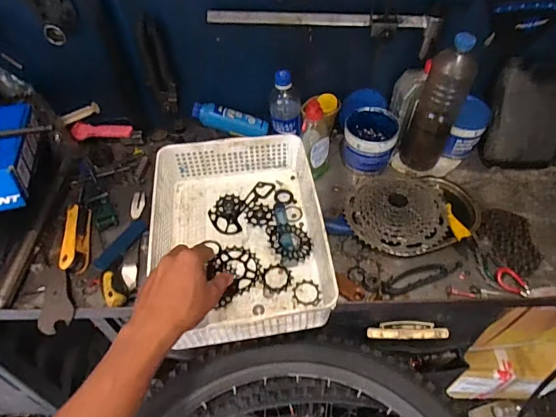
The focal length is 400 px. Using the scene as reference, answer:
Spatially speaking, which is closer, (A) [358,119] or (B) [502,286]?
(B) [502,286]

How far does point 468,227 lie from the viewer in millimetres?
670

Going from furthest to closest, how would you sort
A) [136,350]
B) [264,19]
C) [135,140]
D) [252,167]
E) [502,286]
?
[135,140]
[252,167]
[264,19]
[502,286]
[136,350]

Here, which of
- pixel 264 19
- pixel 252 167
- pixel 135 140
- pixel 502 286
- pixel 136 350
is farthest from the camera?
pixel 135 140

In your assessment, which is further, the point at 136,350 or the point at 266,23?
the point at 266,23

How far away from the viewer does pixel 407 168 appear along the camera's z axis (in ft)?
2.583

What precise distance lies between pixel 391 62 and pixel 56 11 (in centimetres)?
58.2

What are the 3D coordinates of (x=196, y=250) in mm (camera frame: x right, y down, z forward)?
(-94, 49, 471)

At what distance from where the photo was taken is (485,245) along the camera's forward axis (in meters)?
0.660

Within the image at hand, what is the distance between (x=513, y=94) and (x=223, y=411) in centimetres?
79.6

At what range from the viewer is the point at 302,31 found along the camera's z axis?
2.253 feet

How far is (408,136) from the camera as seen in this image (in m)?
0.765

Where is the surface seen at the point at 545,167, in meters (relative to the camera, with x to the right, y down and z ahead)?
(0.538, -0.082, 0.772)

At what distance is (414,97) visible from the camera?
0.719 m

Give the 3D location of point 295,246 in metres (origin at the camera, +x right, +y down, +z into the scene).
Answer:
(0.029, 0.061, 0.633)

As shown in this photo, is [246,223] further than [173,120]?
No

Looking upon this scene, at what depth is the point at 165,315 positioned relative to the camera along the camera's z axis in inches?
16.17

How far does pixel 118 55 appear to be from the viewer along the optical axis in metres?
0.745

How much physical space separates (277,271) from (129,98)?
474 mm

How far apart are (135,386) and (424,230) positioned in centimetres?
48.1

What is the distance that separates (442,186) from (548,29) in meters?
0.320

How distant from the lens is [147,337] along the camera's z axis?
15.47 inches

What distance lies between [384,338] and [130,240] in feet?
1.526
